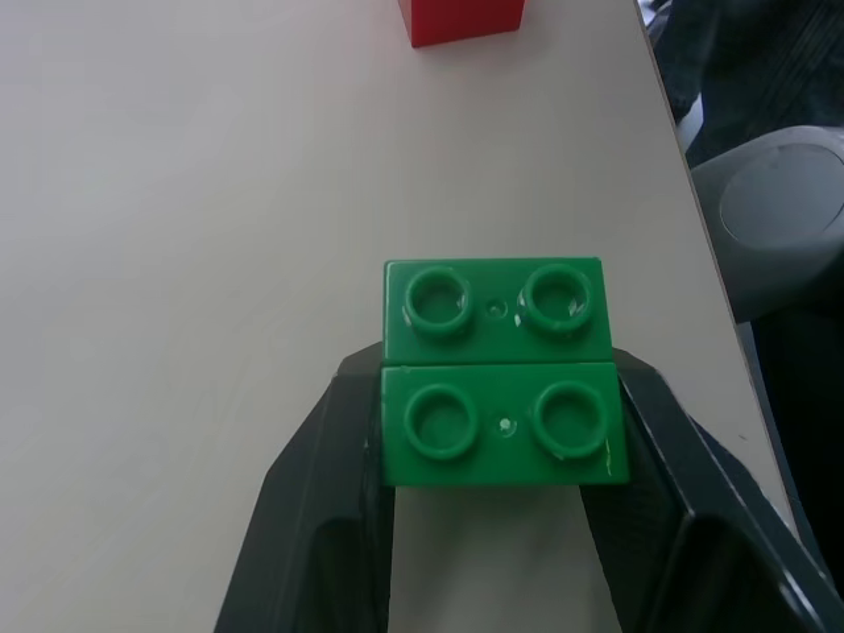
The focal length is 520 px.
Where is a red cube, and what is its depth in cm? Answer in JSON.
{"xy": [431, 20], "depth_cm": 14.4}
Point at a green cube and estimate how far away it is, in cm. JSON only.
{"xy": [464, 425], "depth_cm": 7.2}
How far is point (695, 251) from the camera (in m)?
0.12
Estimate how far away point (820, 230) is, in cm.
26.2
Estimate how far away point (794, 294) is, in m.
0.28
